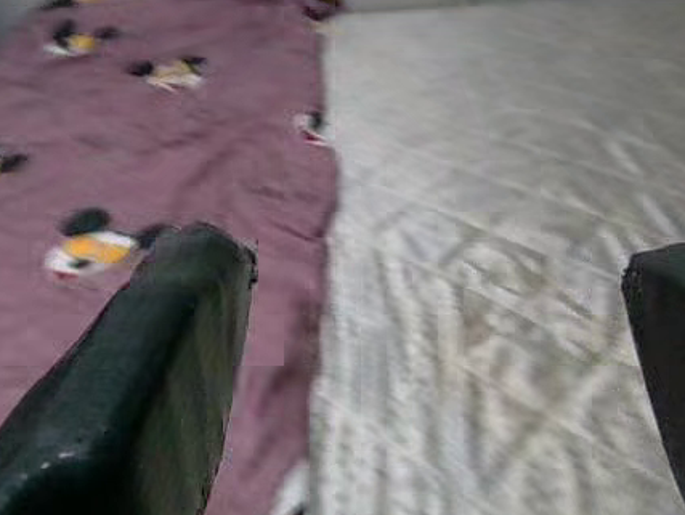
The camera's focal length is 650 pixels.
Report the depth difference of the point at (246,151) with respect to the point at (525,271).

~0.216 m

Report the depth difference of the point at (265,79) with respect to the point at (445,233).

~0.334 m

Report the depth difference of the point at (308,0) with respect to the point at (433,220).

~0.532 m

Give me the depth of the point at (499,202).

~0.782 m

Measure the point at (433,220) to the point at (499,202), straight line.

~0.087 m

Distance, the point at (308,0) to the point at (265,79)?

~0.317 m

